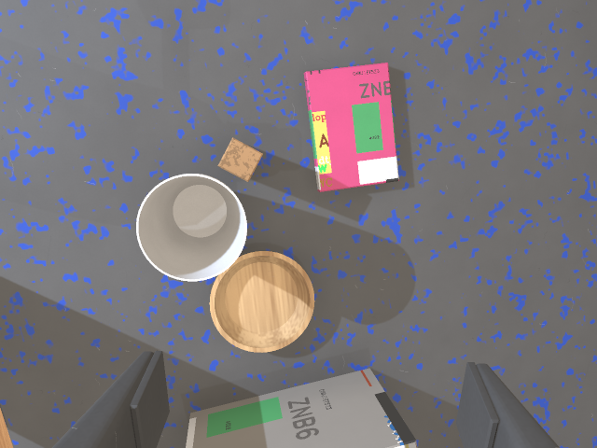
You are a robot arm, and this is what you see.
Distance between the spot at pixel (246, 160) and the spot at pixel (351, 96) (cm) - 9.1 cm
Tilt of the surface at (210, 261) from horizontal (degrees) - 84°
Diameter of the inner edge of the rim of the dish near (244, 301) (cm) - 6.4 cm
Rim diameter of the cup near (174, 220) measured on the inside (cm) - 5.5 cm
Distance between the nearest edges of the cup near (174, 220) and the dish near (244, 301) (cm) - 1.6 cm
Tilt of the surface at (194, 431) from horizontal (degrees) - 90°
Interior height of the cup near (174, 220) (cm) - 7.3 cm
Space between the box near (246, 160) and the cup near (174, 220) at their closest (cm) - 0.7 cm
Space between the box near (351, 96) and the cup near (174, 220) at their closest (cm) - 5.9 cm
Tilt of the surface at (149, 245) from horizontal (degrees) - 86°
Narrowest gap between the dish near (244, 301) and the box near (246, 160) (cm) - 4.8 cm
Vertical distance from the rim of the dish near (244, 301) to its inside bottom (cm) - 1.1 cm
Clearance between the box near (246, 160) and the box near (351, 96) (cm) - 3.7 cm
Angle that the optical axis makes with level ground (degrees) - 78°
